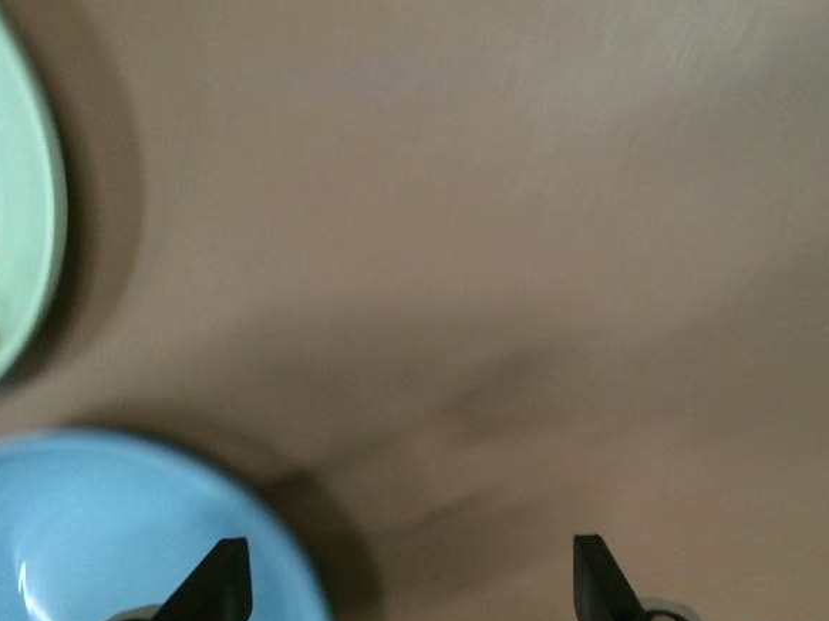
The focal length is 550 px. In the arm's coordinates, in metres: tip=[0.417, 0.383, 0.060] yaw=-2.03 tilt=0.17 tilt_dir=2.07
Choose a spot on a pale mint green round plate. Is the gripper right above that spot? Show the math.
Pale mint green round plate: at (27, 166)
Going straight down, the gripper lands at: (437, 449)
Offset right in the picture ≈ -0.151 m
Offset up in the picture ≈ 0.114 m
Picture right, in the arm's axes = (cos(yaw), sin(yaw)) = (cos(-2.03), sin(-2.03)) = (-0.443, -0.896)
Picture up, in the arm's axes = (-sin(yaw), cos(yaw)) = (0.896, -0.443)
Move = offset right · picture right + offset up · picture up = -0.151 · (-0.443, -0.896) + 0.114 · (0.896, -0.443) = (0.169, 0.085) m
New position = tip + move = (0.417, 0.383) + (0.169, 0.085) = (0.586, 0.468) m
Length of the move = √(0.169² + 0.085²) = 0.189 m
Lined up (within 0.02 m)? 0.189 ≥ 0.02, so no
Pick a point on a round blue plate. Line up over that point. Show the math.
Round blue plate: at (107, 517)
Going straight down, the gripper lands at: (437, 449)
Offset right in the picture ≈ -0.150 m
Offset up in the picture ≈ -0.037 m
Picture right, in the arm's axes = (cos(yaw), sin(yaw)) = (cos(-2.03), sin(-2.03)) = (-0.443, -0.896)
Picture up, in the arm's axes = (-sin(yaw), cos(yaw)) = (0.896, -0.443)
Move = offset right · picture right + offset up · picture up = -0.150 · (-0.443, -0.896) + (-0.037) · (0.896, -0.443) = (0.033, 0.151) m
New position = tip + move = (0.417, 0.383) + (0.033, 0.151) = (0.450, 0.534) m
Length of the move = √(0.033² + 0.151²) = 0.155 m
Already lined up (within 0.02 m)? 0.155 ≥ 0.02, so no
